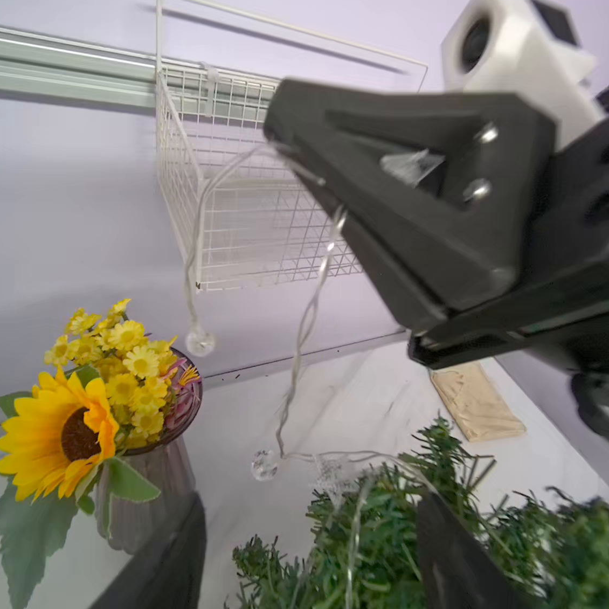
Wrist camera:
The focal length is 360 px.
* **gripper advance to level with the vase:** 16.6cm.
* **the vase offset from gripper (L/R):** Left by 17.9cm.
